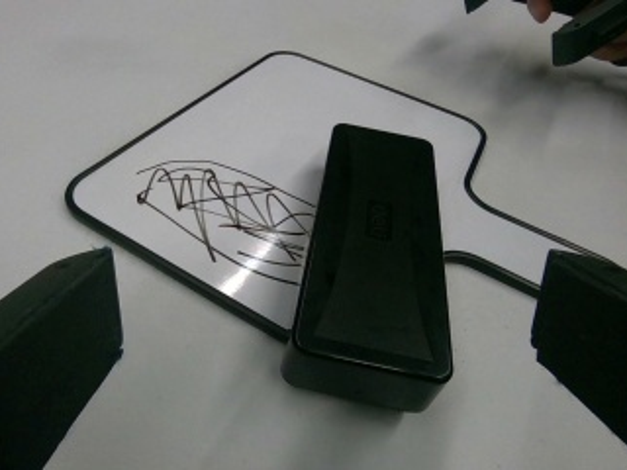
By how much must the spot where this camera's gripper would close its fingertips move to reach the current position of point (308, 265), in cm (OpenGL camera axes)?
(-0.5, -0.3, -3.3)

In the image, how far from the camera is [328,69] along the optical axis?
0.31m

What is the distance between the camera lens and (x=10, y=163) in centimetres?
20.1

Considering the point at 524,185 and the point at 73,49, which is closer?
the point at 524,185

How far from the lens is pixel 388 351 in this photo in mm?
131

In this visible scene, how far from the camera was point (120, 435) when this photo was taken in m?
0.13

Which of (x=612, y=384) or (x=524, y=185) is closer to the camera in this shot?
(x=612, y=384)

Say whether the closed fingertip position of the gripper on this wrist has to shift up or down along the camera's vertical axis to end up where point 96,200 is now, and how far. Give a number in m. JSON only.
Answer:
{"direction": "up", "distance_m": 0.023}

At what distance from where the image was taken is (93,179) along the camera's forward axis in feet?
0.65

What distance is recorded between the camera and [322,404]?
147 mm

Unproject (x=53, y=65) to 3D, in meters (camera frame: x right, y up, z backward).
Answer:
(-0.168, 0.110, -0.264)

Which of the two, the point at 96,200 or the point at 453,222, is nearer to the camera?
the point at 96,200

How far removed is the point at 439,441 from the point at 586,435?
5.6 centimetres

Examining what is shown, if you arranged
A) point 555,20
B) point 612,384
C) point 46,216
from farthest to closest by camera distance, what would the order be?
point 555,20, point 46,216, point 612,384

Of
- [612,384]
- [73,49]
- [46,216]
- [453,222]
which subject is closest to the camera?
[612,384]

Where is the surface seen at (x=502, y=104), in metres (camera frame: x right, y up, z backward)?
(0.139, 0.096, -0.321)

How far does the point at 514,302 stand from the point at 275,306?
0.11m

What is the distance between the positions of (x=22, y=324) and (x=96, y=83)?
246mm

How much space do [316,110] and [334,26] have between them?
0.478 feet

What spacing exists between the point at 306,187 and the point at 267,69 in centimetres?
12.2

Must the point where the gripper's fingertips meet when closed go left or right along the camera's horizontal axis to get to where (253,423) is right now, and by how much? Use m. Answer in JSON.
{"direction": "left", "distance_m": 0.023}

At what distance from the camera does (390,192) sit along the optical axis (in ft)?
0.59

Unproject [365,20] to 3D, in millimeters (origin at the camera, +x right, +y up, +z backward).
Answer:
(47, 195, -389)

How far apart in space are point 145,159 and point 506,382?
0.19m

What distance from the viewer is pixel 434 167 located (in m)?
0.20

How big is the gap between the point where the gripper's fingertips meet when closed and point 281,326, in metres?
0.06

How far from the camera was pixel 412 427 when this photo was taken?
14.7 centimetres
